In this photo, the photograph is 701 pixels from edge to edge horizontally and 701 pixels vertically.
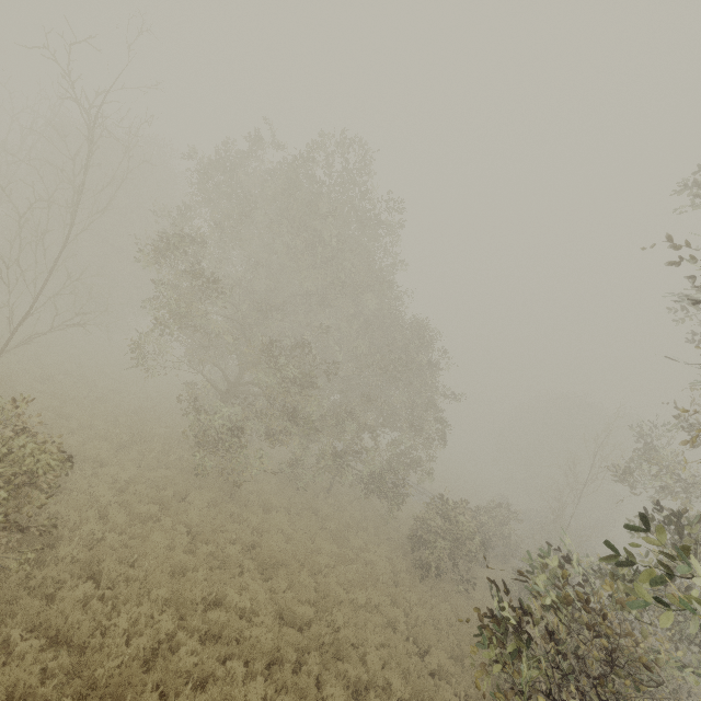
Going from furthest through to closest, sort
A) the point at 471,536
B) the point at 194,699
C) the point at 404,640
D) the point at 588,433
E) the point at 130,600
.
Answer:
the point at 588,433
the point at 471,536
the point at 404,640
the point at 130,600
the point at 194,699

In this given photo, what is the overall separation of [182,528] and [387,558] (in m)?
9.29

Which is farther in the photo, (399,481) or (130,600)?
(399,481)

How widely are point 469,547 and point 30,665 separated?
1482cm

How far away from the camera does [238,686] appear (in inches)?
284

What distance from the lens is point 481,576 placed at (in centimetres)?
1847

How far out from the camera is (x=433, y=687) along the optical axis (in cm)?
958

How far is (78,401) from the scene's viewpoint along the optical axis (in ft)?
52.9

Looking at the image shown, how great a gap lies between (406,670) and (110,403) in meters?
16.9

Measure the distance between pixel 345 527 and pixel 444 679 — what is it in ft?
24.4

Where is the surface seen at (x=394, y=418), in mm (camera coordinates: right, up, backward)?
(2670, -4120, -21094)

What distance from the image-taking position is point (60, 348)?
22.4 meters

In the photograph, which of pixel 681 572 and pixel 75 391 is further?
pixel 75 391

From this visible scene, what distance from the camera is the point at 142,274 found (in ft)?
95.7

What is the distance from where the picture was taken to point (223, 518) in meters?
12.2

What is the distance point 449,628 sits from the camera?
1270 cm

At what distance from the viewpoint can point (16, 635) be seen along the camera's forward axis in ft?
20.4

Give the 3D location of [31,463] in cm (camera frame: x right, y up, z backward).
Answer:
(-639, -227, -701)

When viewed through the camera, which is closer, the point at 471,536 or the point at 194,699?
the point at 194,699

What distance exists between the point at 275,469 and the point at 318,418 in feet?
13.9

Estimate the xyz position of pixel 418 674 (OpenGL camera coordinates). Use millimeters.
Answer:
(1961, -9270, -10039)

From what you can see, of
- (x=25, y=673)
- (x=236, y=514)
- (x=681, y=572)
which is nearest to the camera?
(x=681, y=572)

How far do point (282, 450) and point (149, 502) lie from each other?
12.5 m
